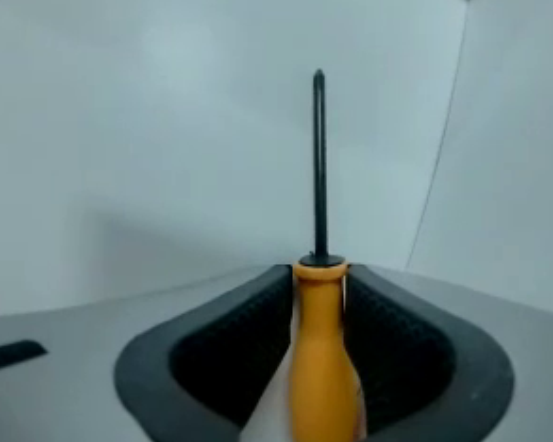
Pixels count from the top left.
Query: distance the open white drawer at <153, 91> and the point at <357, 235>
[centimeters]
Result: 10.3 cm
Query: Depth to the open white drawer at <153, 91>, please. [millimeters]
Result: 101 mm
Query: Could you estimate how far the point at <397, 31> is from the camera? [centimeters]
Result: 10.7 cm
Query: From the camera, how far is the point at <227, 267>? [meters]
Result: 0.123 m
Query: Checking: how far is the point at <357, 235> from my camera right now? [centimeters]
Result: 12.4 cm
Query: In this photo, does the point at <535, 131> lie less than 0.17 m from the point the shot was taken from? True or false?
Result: True
